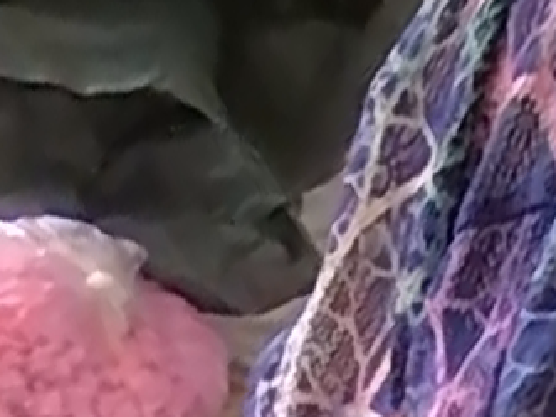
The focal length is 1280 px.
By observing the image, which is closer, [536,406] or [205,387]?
[536,406]

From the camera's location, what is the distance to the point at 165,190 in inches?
39.98

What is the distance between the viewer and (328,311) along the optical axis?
0.334m

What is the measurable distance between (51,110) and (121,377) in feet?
1.154

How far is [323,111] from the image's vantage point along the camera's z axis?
914mm

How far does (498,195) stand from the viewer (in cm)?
28.0

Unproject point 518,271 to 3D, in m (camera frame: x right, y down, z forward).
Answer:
(0.051, 0.014, 0.278)

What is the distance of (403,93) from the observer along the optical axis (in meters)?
0.313

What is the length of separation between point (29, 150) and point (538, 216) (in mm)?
787

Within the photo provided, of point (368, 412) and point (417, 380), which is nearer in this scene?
point (417, 380)

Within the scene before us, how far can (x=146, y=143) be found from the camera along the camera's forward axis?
103.2 cm

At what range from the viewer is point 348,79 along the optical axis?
0.900 m

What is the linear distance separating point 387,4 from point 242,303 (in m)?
0.296

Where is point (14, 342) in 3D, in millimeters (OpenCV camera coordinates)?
(-154, 78, 734)

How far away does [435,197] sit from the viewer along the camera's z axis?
0.293 m

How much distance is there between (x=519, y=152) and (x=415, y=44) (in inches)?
1.81

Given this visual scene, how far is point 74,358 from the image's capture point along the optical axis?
761 mm

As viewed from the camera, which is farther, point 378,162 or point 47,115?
point 47,115

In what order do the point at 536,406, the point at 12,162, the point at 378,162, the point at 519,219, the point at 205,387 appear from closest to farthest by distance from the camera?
1. the point at 536,406
2. the point at 519,219
3. the point at 378,162
4. the point at 205,387
5. the point at 12,162

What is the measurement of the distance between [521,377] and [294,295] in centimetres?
77.2

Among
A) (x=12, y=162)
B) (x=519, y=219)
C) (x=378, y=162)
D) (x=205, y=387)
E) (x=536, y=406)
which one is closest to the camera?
(x=536, y=406)

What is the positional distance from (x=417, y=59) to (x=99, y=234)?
59.3 cm

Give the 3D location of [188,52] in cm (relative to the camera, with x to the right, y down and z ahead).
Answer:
(-6.3, -10.9, 90.4)
